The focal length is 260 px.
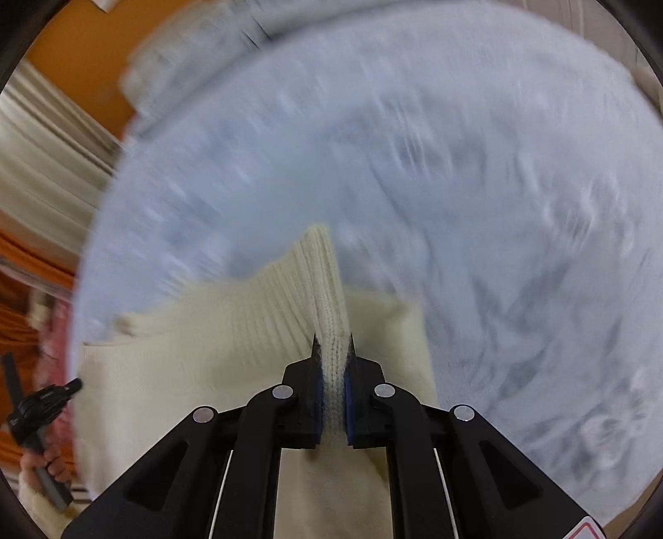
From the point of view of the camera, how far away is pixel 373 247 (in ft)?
0.548

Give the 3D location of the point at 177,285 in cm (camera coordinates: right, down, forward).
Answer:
(-16.7, 0.6, 24.2)

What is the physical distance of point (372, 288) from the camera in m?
0.157

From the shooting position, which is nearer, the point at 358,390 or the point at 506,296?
the point at 358,390

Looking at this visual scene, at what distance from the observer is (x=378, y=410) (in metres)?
0.074

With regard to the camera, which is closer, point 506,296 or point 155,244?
point 506,296

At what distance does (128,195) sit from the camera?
0.492 meters

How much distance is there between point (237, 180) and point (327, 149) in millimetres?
113

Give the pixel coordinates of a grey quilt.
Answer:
[198, 53]

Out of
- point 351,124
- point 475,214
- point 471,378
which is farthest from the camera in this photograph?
point 351,124

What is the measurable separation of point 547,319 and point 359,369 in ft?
0.373

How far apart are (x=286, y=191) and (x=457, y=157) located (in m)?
0.150

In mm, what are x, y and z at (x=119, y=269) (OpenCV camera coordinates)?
(-381, -18, 343)

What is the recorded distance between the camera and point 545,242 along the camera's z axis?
12.1 cm

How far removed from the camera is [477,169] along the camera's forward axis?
157 mm

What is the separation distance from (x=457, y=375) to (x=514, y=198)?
0.123 metres

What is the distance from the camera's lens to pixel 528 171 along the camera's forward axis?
14.0 cm

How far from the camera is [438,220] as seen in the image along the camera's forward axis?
156 mm
